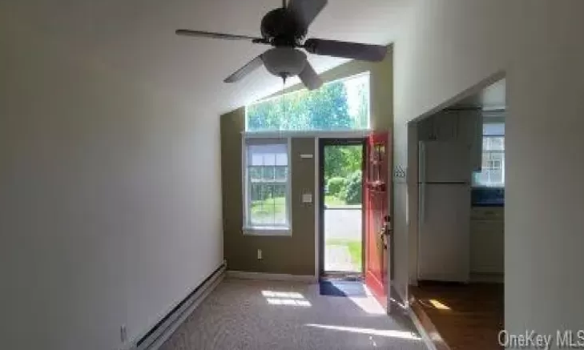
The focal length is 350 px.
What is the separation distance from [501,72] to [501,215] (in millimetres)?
3285

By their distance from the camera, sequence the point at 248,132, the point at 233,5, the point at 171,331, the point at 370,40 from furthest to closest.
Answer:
1. the point at 248,132
2. the point at 370,40
3. the point at 171,331
4. the point at 233,5

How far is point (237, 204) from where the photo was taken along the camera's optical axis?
5361 mm

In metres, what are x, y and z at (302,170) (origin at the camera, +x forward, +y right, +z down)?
(5.14, 0.15, -0.06)

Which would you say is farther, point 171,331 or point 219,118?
point 219,118

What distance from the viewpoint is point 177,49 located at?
267 centimetres

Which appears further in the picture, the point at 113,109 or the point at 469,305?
the point at 469,305

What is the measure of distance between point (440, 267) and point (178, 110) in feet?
11.9

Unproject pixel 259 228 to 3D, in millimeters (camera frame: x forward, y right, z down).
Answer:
(5299, -480, 806)

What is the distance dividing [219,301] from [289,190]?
178cm

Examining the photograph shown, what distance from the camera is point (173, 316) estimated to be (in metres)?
3.71

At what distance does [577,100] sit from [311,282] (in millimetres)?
4360

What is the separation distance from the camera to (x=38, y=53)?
80.2 inches

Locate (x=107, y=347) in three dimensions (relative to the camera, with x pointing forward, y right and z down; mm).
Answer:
(2661, -1384, 1300)

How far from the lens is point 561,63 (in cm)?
129

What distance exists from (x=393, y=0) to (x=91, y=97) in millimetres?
2666

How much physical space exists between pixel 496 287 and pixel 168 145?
419 centimetres

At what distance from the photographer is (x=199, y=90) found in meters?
3.84

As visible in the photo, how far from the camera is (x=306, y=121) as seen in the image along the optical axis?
5178 mm

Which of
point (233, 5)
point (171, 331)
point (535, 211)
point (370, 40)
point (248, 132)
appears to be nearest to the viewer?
point (535, 211)

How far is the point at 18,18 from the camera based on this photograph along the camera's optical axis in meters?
1.84

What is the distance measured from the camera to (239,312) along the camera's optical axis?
4.05 metres

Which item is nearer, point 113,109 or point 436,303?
point 113,109
